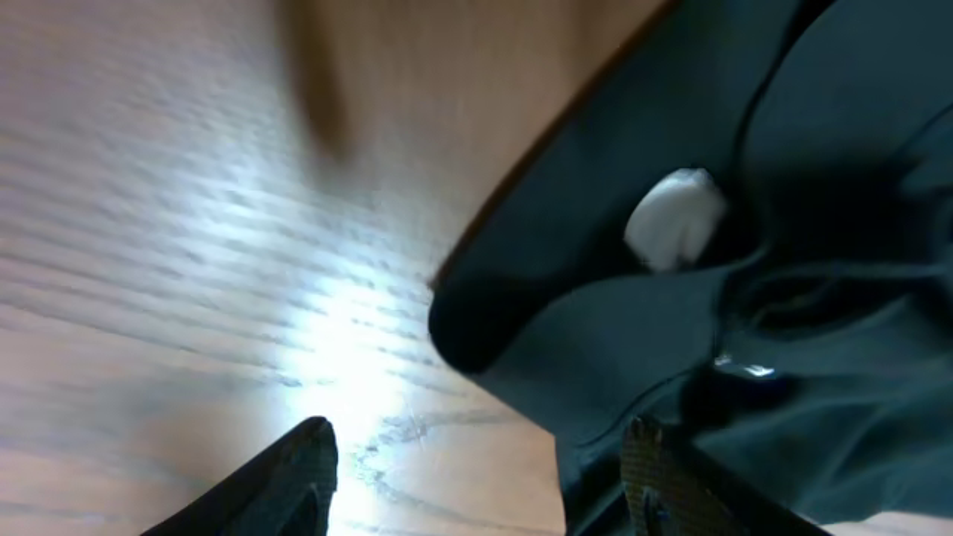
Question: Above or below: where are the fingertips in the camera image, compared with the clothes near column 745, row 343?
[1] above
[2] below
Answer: [2]

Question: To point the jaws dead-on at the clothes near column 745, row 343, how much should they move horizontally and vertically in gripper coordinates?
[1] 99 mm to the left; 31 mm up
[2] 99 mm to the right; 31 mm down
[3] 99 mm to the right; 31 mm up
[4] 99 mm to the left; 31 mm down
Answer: [2]

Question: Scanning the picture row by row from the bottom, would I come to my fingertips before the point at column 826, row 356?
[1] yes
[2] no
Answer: [1]

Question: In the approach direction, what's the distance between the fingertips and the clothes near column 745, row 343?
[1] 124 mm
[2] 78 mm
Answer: [2]

